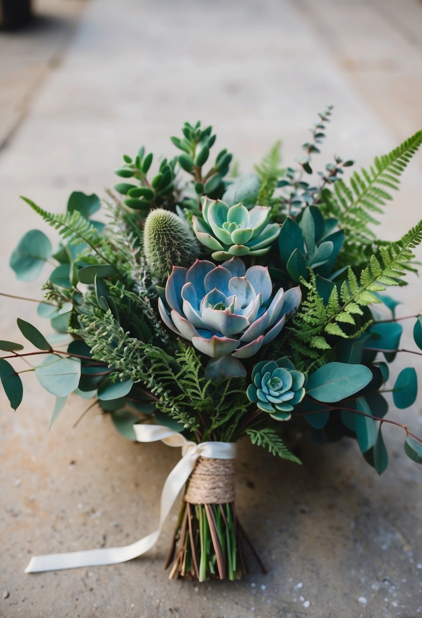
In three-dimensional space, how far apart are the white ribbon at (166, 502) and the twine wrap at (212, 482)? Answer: 5.1 cm
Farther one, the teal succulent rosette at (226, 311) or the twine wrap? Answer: the twine wrap
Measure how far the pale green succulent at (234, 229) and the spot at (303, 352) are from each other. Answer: 12.4 cm
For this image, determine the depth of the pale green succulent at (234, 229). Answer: 71.7 cm
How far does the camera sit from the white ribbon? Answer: 77.5 cm
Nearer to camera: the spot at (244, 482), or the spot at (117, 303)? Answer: the spot at (117, 303)
